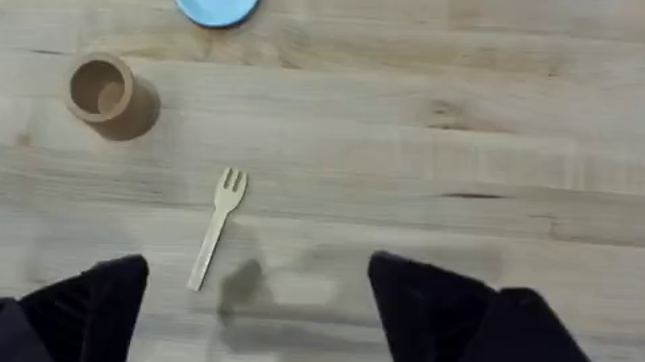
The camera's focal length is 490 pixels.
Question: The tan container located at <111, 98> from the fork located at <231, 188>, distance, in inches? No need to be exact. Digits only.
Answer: 5

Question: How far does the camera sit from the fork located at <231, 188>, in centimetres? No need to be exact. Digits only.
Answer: 43

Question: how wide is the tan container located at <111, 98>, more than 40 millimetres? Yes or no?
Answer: Yes

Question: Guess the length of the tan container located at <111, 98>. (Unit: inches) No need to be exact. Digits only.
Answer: 3

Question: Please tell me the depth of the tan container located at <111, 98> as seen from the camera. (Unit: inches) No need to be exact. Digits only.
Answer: 17

